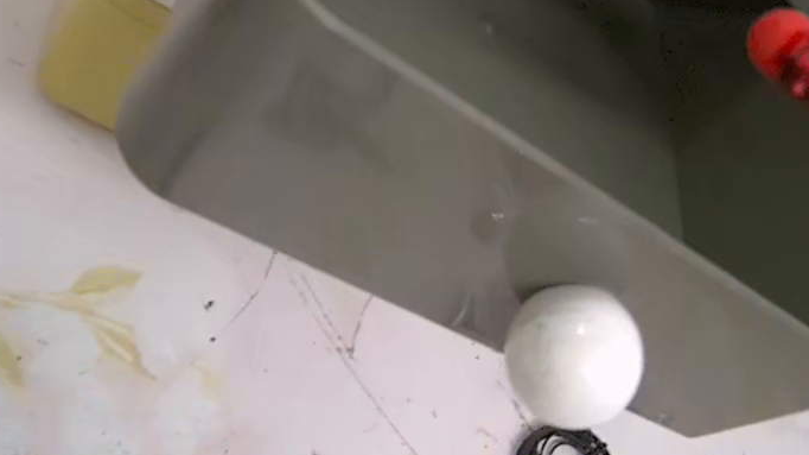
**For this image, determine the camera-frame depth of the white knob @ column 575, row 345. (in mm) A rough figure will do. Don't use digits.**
One hundred sixty-three millimetres

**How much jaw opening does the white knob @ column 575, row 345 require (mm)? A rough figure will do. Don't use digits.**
Twenty-eight millimetres

